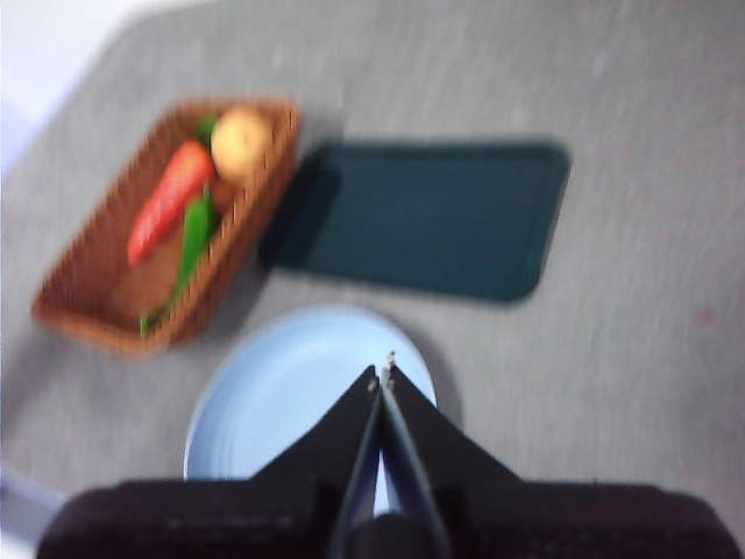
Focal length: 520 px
<question>what length is the brown wicker basket
(Unit: inches)</question>
<answer>approx. 10.9 inches</answer>
<question>Which one is closer to the lens, the brown wicker basket or the blue plate, in this image?</question>
<answer>the blue plate</answer>
